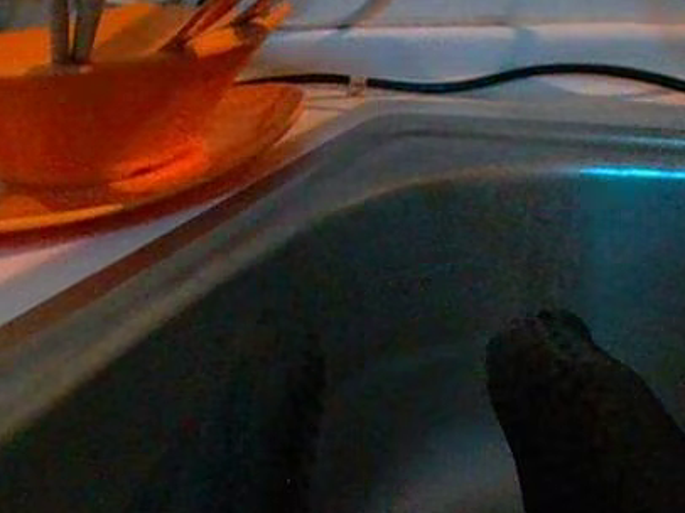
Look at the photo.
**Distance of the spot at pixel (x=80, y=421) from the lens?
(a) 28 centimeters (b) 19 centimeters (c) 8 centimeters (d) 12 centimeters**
b

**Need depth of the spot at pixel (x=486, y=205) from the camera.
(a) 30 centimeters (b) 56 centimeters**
a

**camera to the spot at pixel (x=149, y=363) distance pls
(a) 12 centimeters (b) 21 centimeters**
b

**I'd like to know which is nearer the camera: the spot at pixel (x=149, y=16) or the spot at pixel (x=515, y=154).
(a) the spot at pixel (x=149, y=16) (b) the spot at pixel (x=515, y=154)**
b

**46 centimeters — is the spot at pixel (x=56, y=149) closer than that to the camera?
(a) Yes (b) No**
a

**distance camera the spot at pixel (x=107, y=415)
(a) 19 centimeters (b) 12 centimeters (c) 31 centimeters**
a

